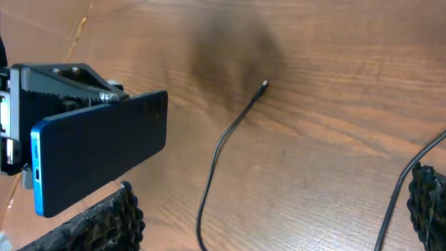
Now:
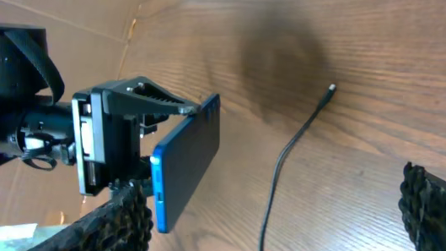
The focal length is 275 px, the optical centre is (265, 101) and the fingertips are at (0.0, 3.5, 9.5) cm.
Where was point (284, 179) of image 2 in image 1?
[221, 162]
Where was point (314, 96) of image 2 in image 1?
[250, 91]
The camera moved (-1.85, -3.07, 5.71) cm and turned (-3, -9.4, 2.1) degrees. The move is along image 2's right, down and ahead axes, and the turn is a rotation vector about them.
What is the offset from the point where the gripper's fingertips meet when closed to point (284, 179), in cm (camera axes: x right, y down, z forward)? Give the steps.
In image 1: (221, 162)
Lens distortion: small
Without the rotation = (221, 162) rotated by (3, 9.4, -2.1) degrees = (269, 147)
Shift in y = 147 - 179 = -32 px
Pixels from centre = 147 - 101 = 46 px
Depth = (focal length * move down - pixels from centre * move ahead) / shift = (275 * (-3.07) - 46 * 5.71) / (-32) = (-844.25 - 262.66) / (-32) = -1106.91 / (-32) = 34.6 cm
Right of the camera = (x - centre x) * depth / focal length = (284 - 265) * 34.6 / 275 = 2.4 cm
Down from the camera = (y - centre y) * depth / focal length = (179 - 101) * 34.6 / 275 = 9.8 cm
Offset = (right, down, depth) - fingertips = (2.4, 9.8, 34.6) - (0.0, 3.5, 9.5) = (2.4, 6.3, 25.1) cm
Between the fingers? no
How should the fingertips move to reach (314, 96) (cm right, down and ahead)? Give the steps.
In image 1: (250, 91)
Lens distortion: small
Without the rotation = (250, 91) rotated by (3, 9.4, -2.1) degrees = (295, 76)
Shift in y = 76 - 96 = -20 px
Pixels from centre = 76 - 101 = -25 px
Depth = (focal length * move down - pixels from centre * move ahead) / shift = (275 * (-3.07) - (-25) * 5.71) / (-20) = (-844.25 - (-142.75)) / (-20) = -701.5 / (-20) = 35.1 cm
Right of the camera = (x - centre x) * depth / focal length = (314 - 265) * 35.1 / 275 = 6.3 cm
Down from the camera = (y - centre y) * depth / focal length = (96 - 101) * 35.1 / 275 = -0.6 cm
Offset = (right, down, depth) - fingertips = (6.3, -0.6, 35.1) - (0.0, 3.5, 9.5) = (6.3, -4.1, 25.6) cm
Between the fingers? no
